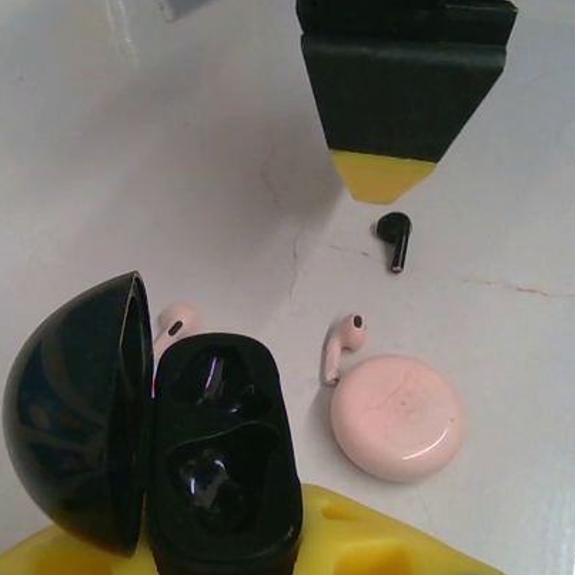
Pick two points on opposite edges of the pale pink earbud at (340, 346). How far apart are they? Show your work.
True size: about 2.8 cm
Edges: (324, 371), (361, 317)
Size in pixels = sqrt((361 - 324)^2 + (371 - 317)^2) = 65 px
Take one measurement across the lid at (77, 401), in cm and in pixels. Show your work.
True size: about 3.3 cm
Edges: (66, 529), (87, 291)
Size in pixels = sqrt((87 - 66)^2 + (529 - 291)^2) = 239 px
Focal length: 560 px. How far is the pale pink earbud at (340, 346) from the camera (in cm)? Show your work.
Distance = focal length * true size / size in pixels = 560 * 2.8 / 65 = 24.1 cm
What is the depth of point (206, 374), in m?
0.096
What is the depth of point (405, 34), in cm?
16.6
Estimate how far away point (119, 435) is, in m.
0.072
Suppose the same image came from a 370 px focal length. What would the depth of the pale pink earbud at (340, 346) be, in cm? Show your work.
Distance = focal length * true size / size in pixels = 370 * 2.8 / 65 = 15.9 cm
